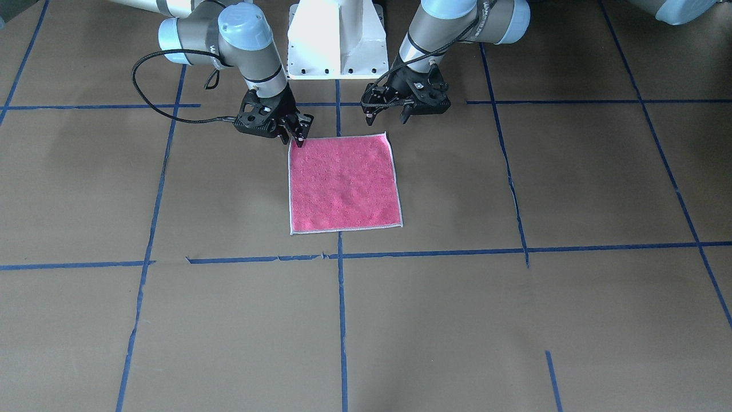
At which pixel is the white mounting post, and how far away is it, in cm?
(326, 39), 100.4 cm
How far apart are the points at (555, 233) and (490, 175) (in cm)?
19.2
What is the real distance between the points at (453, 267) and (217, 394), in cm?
51.7
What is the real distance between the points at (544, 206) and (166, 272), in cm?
83.4
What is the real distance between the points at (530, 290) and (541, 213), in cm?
18.5
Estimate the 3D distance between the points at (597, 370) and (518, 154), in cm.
49.6
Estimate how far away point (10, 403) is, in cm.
69.9
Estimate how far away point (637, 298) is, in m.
0.823
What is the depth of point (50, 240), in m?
0.823
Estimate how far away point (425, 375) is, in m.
0.746
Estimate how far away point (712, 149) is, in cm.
99.7
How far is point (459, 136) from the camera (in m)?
0.974
